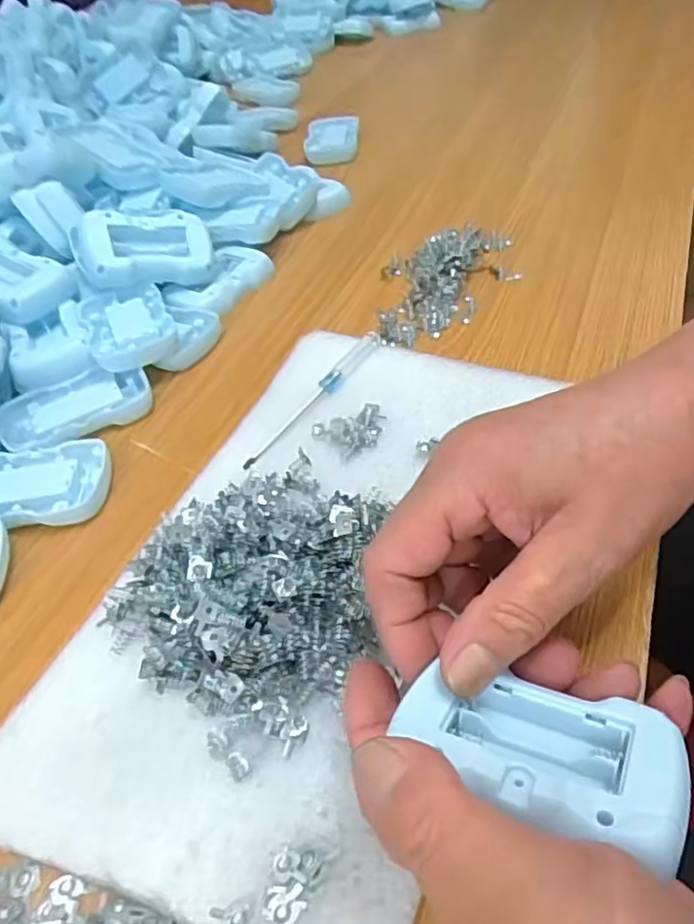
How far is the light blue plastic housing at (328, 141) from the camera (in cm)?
64.6
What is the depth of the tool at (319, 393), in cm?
38.4
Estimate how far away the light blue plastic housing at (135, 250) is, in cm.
45.5
